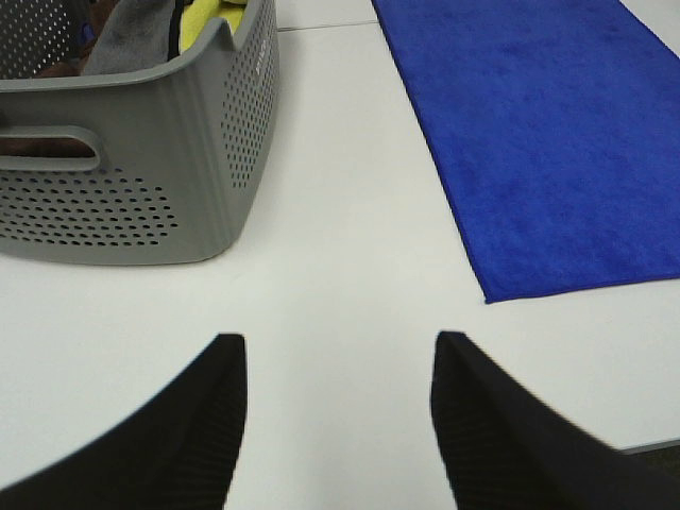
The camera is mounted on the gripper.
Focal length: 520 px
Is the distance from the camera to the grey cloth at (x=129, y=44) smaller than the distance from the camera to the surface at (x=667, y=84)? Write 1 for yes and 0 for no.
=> 1
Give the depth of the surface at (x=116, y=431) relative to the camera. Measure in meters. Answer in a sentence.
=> Seen from the camera, the surface at (x=116, y=431) lies at a depth of 0.078 m.
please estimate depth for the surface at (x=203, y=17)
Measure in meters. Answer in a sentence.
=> The surface at (x=203, y=17) has a depth from the camera of 0.434 m.
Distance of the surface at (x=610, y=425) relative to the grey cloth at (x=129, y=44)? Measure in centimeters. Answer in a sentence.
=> A straight line from the grey cloth at (x=129, y=44) to the surface at (x=610, y=425) would be 44.9 cm long.
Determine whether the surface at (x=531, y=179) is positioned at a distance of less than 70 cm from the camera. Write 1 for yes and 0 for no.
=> 1
